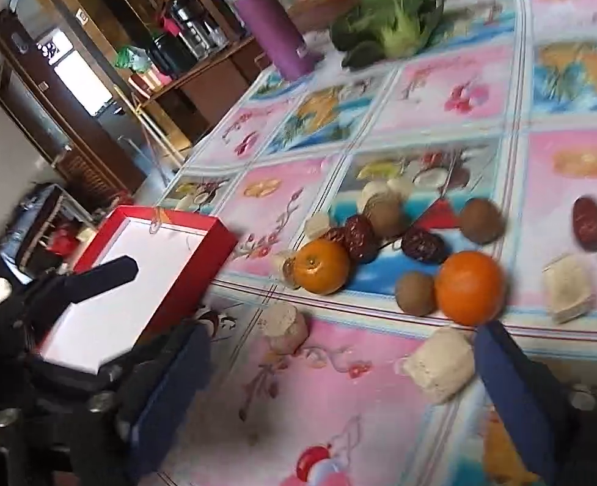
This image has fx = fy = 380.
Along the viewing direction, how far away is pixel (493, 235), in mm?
Pixel (493, 235) sits about 171 mm away.
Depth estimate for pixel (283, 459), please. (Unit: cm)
Its depth is about 16.8 cm.
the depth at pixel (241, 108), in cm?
Pixel (241, 108) sits about 55.8 cm away.
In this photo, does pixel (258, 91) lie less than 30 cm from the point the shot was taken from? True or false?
False
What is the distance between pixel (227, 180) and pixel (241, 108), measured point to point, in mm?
roughly 190 mm
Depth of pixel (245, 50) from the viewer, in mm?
I'd estimate 1409 mm.
